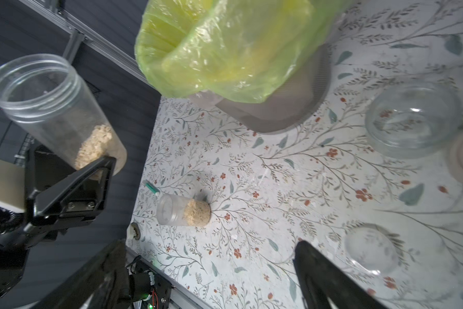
| fingertip-to-jar at (x=36, y=87) displacement | left 13.3 cm, up 7.0 cm and forward 7.3 cm |
